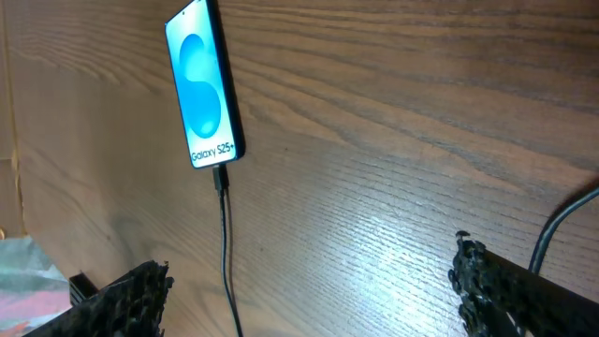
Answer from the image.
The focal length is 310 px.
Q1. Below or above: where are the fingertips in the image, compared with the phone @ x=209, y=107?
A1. The fingertips appear below the phone @ x=209, y=107 in the image.

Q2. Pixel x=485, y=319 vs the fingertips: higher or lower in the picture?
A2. Pixel x=485, y=319 is lower in the picture.

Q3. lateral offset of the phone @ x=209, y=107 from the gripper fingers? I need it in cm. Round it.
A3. About 8 cm left.

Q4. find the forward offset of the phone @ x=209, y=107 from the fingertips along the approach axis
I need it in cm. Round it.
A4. The phone @ x=209, y=107 is 21 cm ahead.

